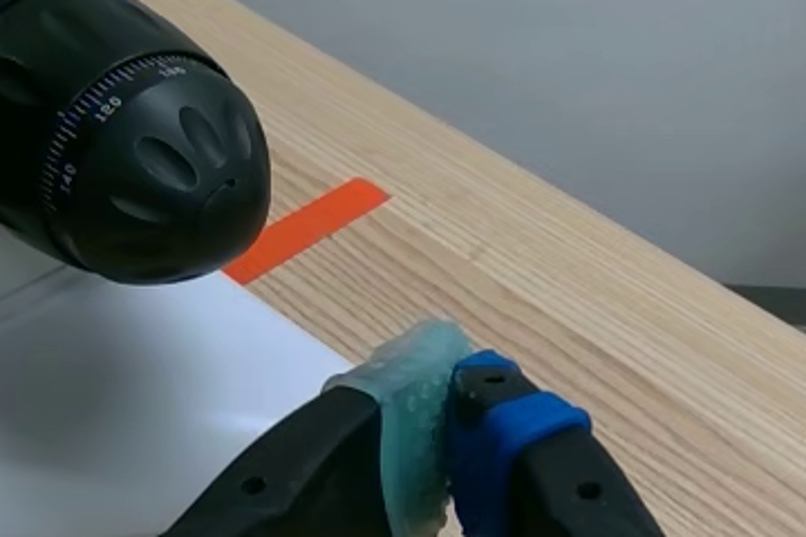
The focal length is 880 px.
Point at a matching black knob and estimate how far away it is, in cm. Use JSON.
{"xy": [72, 110], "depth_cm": 15.8}
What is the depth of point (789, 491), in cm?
32.1
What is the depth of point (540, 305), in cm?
36.4
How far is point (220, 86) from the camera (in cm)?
17.1
